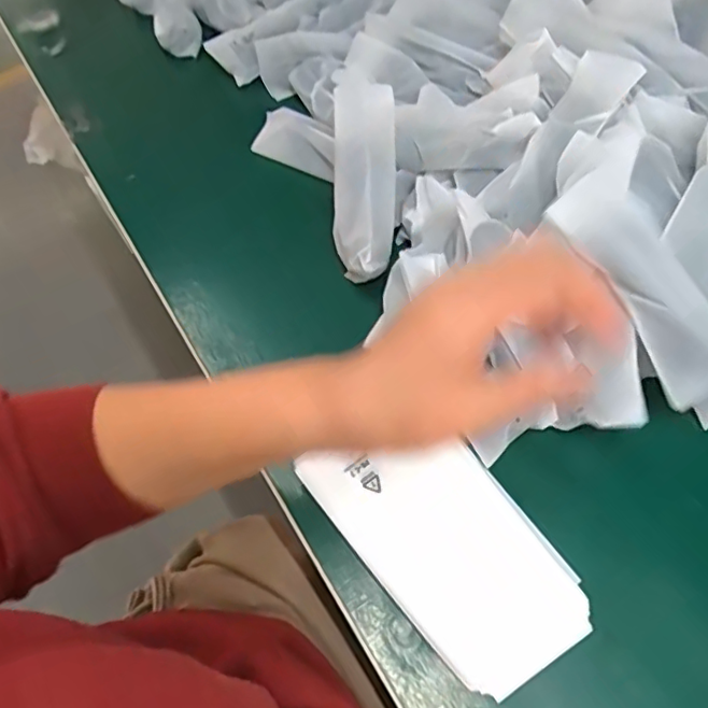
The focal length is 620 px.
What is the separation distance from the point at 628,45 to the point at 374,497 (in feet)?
1.226

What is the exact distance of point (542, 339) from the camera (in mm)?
251

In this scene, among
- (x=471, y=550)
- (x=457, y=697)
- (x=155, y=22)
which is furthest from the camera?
(x=155, y=22)

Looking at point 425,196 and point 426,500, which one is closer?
point 426,500

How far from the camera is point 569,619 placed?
1.177 ft

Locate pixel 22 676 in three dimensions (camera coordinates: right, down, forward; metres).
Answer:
(-0.112, 0.108, 0.210)

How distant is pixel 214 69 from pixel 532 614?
56.5cm

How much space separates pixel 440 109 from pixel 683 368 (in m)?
0.260

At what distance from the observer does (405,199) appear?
0.484m

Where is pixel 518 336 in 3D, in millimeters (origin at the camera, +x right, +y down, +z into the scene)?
(65, -7, 248)

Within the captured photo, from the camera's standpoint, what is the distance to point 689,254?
16.19 inches

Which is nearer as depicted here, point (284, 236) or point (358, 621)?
point (358, 621)

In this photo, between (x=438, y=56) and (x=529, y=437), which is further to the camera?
(x=438, y=56)

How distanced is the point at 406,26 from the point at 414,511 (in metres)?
0.413

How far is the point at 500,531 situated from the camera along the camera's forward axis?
1.267 feet

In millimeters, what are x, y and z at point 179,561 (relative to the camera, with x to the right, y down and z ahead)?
(-148, 175, 527)

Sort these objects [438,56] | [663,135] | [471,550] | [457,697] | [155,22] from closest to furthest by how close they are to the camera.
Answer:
[457,697] < [471,550] < [663,135] < [438,56] < [155,22]

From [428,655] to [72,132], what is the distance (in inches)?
20.95

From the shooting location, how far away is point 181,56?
629mm

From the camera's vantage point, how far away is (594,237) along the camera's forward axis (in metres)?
0.399

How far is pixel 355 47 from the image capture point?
54.6 cm

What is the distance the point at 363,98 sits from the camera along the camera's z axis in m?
0.475

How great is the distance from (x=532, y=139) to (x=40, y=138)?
1056 mm
